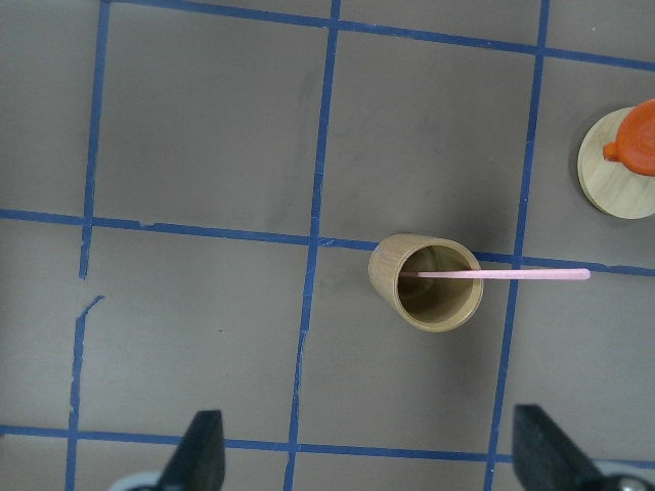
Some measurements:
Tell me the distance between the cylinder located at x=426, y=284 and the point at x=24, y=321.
17.5 inches

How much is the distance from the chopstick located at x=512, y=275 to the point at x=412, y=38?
11.7 inches

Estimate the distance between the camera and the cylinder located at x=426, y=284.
21.0 inches

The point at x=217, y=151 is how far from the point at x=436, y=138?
9.6 inches

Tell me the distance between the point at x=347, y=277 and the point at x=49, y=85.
15.0 inches

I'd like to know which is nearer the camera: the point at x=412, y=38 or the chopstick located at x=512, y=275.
the chopstick located at x=512, y=275

